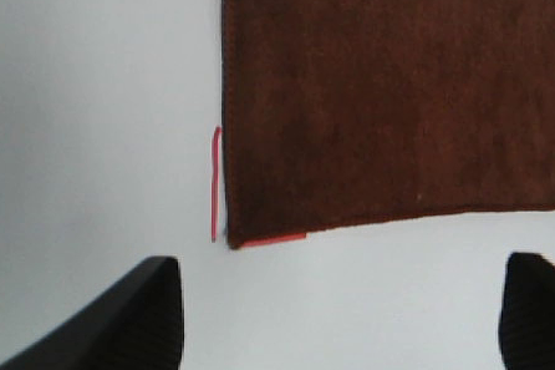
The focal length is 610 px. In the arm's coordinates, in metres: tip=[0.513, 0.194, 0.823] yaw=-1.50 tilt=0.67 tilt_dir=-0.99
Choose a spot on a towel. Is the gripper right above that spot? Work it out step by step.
Towel: pixel (443, 39)
Going straight down, the gripper lands at: (163, 216)
Error right in the picture ≈ 0.133 m
Error up in the picture ≈ 0.068 m
Picture right, in the arm's axes = (cos(yaw), sin(yaw)) = (cos(-1.50), sin(-1.50)) = (0.071, -0.997)
Picture up, in the arm's axes = (-sin(yaw), cos(yaw)) = (0.997, 0.071)
Move = error right × picture right + error up × picture up = 0.133 × (0.071, -0.997) + 0.068 × (0.997, 0.071) = (0.077, -0.128) m
New position = tip + move = (0.513, 0.194) + (0.077, -0.128) = (0.590, 0.066) m
Distance to move = √(0.077² + (-0.128)²) = 0.149 m
Lined up (within 0.02 m)? 0.149 ≥ 0.02, so no
